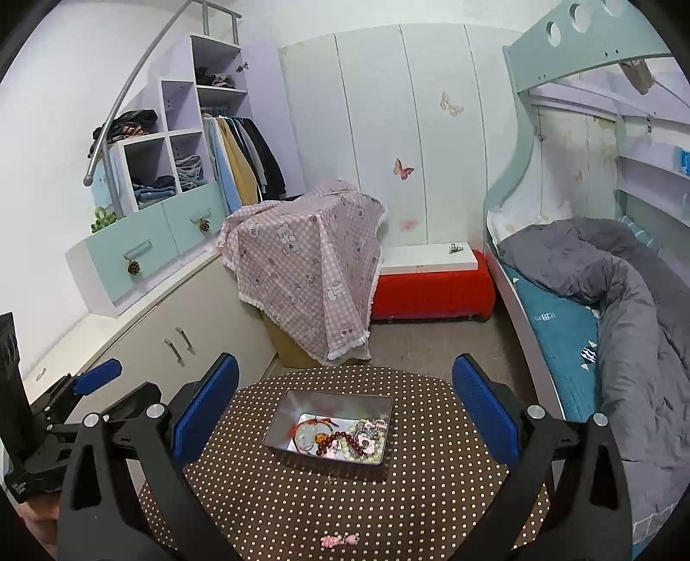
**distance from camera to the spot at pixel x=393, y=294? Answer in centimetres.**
It's roughly 148.8 cm from the lens.

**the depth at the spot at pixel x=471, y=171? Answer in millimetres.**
1368 mm.

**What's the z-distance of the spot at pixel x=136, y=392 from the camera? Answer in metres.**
0.124 m from the camera.

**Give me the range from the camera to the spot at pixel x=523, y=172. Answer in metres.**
1.243 m or so.

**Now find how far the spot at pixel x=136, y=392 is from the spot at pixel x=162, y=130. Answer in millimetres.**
Roughly 1168 mm in a straight line.

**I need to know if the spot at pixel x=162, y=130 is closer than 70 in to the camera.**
yes

